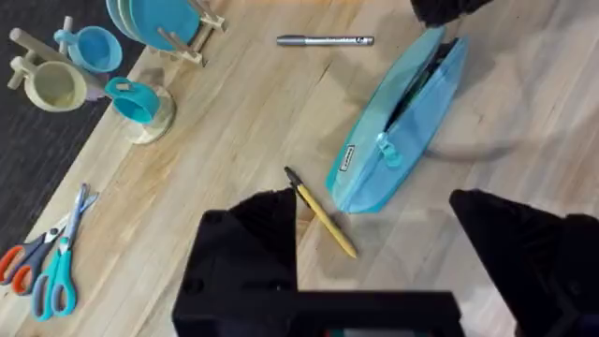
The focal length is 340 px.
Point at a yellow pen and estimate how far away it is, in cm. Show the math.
Pixel: (323, 214)
Edges: (284, 167), (356, 257)
Apparent span = √((356 - 284)² + (257 - 167)²) = 115 px
Real span ≈ 14.8 cm
Distance from the camera = focal length · real span / apparent span = 340 · 14.8 / 115 = 43.8 cm
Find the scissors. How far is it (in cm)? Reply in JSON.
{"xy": [52, 268], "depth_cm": 52.3}
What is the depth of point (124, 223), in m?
0.519
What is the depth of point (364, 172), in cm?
33.9
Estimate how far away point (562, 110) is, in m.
0.391
